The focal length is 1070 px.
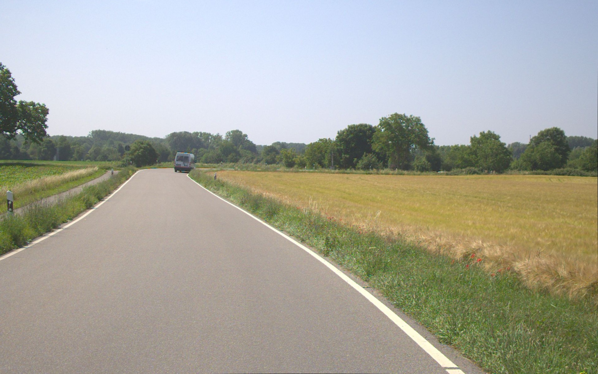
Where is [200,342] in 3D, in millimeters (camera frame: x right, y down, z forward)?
(-892, 1453, 9810)

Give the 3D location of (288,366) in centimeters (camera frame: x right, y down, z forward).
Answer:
(-7, 147, 861)

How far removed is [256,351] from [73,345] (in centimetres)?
170

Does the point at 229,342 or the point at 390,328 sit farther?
the point at 390,328

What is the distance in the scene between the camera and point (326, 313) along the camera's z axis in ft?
39.2

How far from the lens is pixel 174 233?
25870 mm

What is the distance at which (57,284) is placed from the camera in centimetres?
1504

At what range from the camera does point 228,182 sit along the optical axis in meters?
65.7

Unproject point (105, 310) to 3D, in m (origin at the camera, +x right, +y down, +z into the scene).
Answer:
(-2.16, 1.43, 12.04)

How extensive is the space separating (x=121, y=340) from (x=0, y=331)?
1.49m

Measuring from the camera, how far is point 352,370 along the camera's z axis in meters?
8.45

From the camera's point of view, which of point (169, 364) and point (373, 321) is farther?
point (373, 321)

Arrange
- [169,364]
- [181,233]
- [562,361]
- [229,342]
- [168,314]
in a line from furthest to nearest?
[181,233]
[168,314]
[229,342]
[169,364]
[562,361]

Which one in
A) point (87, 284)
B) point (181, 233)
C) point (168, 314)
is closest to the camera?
point (168, 314)

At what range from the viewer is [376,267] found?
50.7 feet

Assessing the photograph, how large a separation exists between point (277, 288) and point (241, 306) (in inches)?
89.7

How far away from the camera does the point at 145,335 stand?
10.2 m

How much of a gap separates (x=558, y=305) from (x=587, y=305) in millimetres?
297

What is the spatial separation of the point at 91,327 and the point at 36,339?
3.19ft

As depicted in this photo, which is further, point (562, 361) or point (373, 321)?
point (373, 321)

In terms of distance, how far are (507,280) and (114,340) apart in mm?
6072

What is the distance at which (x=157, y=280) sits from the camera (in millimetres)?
15452

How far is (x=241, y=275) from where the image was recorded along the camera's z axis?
634 inches
